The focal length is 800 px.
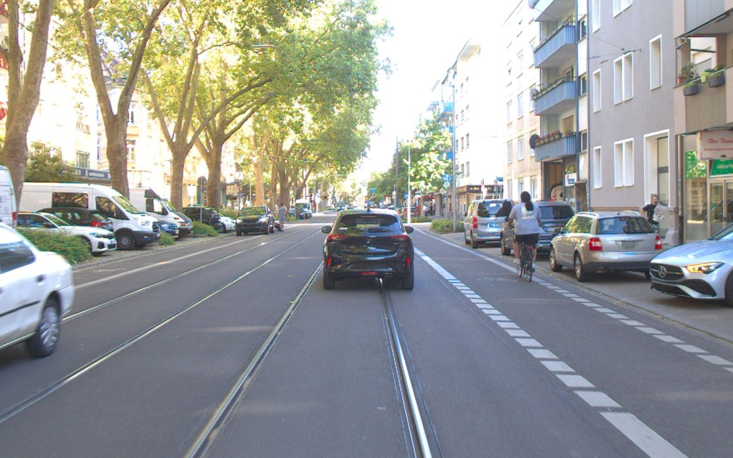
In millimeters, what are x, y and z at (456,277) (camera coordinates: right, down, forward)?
(2003, 1029, 17814)

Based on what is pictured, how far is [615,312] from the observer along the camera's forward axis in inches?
492

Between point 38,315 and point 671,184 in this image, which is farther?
point 671,184

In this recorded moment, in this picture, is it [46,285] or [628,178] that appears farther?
[628,178]

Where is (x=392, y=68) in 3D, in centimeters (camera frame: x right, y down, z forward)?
(191, -1110, 5755)

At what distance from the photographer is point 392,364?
25.6 feet

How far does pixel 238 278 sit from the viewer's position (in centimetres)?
1750

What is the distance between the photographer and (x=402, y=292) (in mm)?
14392

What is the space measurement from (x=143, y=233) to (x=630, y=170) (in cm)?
1963

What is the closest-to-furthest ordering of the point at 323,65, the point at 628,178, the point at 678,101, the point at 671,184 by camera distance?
the point at 678,101
the point at 671,184
the point at 628,178
the point at 323,65

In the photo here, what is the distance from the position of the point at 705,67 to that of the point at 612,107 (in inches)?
338

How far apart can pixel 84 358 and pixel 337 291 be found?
655cm

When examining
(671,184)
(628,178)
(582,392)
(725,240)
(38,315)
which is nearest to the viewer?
(582,392)

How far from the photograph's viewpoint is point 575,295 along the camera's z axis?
14.8 m

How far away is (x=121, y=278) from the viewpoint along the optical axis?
18.0 metres

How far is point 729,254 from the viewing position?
12574 millimetres

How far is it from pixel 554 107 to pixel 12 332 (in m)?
40.2

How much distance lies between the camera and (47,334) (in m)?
8.43

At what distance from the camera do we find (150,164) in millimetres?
79290

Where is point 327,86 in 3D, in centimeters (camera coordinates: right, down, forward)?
(-225, -787, 4609)

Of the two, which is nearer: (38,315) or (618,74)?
(38,315)

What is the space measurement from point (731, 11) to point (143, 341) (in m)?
18.0

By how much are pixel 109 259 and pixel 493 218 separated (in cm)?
1467
